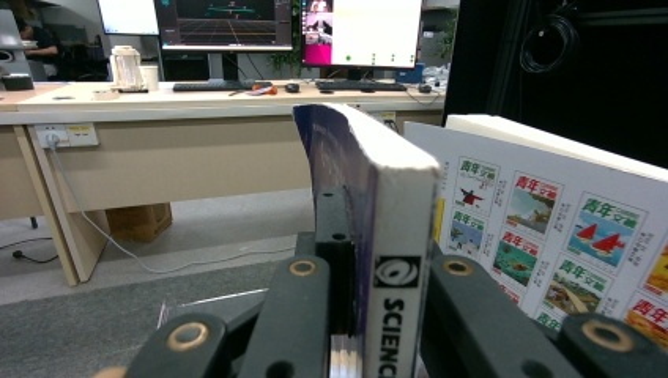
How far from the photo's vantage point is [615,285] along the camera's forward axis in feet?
0.524

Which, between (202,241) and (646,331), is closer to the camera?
(646,331)

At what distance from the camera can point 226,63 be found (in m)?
1.705

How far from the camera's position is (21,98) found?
3.845 feet

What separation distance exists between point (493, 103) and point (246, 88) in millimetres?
1010

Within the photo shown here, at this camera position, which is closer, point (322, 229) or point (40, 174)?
point (322, 229)

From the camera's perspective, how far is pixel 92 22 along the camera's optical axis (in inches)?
173.39

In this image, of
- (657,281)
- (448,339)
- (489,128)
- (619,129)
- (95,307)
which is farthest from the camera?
(95,307)

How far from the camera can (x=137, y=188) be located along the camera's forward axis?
133.1cm

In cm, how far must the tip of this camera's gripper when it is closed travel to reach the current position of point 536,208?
12.3

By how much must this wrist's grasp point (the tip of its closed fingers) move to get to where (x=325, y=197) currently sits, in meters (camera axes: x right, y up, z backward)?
(-0.013, 0.004, 0.012)

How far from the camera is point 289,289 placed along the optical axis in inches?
2.55

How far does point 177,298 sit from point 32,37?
189.96 inches

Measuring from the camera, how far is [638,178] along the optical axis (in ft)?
0.474

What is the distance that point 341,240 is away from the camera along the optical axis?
7.9cm

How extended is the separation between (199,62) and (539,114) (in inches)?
143.60

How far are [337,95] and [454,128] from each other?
4.201 ft

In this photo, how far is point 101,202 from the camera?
131.4 cm

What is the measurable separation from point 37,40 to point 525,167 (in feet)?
19.317

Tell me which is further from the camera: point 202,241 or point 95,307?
point 202,241

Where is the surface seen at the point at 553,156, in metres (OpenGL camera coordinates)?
(0.111, 0.016, -0.169)

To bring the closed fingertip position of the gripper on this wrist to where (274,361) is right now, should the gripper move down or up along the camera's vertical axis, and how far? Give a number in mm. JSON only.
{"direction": "down", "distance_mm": 18}

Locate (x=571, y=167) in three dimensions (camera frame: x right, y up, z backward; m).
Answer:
(0.117, 0.010, -0.165)

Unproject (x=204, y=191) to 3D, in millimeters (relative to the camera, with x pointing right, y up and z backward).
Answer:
(-534, -10, -1422)

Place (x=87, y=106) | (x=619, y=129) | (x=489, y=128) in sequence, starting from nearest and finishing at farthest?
(x=489, y=128), (x=619, y=129), (x=87, y=106)

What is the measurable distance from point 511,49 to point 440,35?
11.618 feet

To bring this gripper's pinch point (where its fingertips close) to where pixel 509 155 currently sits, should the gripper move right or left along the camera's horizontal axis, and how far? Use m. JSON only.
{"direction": "right", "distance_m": 0.087}
